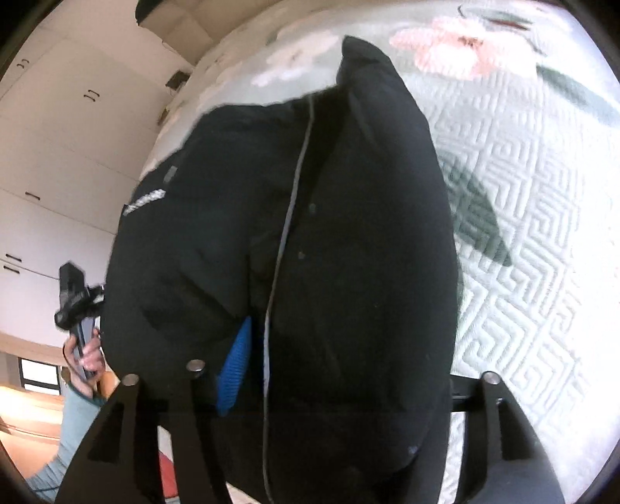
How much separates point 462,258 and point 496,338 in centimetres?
5.8

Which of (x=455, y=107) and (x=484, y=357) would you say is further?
(x=455, y=107)

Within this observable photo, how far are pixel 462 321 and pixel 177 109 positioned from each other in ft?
3.512

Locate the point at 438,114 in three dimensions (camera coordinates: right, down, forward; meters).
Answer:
(0.118, -0.131, 0.164)

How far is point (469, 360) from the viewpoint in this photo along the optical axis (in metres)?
0.114

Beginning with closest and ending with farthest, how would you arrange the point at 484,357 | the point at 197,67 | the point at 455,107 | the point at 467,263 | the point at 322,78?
the point at 484,357
the point at 467,263
the point at 455,107
the point at 322,78
the point at 197,67

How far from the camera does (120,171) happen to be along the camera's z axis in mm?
1140

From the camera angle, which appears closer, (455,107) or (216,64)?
(455,107)

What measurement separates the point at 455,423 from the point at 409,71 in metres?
0.335

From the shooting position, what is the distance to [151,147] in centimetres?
135.5

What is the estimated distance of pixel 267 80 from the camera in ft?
1.160

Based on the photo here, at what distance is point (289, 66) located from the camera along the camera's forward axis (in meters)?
0.330

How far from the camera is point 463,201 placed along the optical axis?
0.140m

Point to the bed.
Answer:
(535, 232)

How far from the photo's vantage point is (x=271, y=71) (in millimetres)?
361

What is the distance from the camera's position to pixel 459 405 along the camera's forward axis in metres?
0.063

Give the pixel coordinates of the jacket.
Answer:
(329, 232)

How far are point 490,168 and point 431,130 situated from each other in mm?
63

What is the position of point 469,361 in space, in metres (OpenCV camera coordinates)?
(0.100, 0.064, 0.114)
